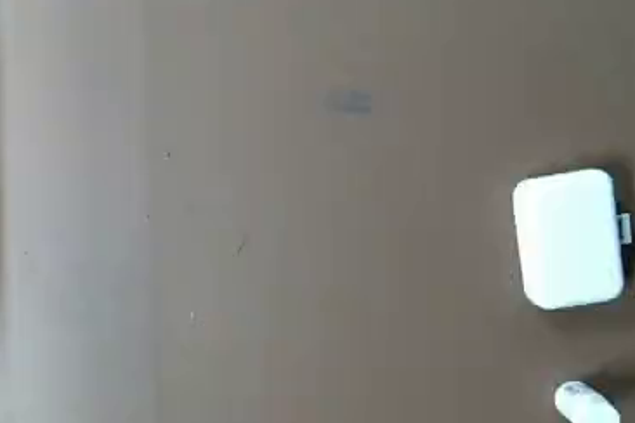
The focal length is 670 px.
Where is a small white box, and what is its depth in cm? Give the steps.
Location: (566, 214)
Edges: (562, 174), (579, 306)
Apparent size = √((579 − 562)² + (306 − 174)²) = 133 px
Actual size ≈ 10.7 cm
Depth = focal length × actual size / apparent size = 670 × 10.7 / 133 = 53.9 cm
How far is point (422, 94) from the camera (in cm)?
56.1
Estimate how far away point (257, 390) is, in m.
0.59
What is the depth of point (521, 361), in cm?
58.2
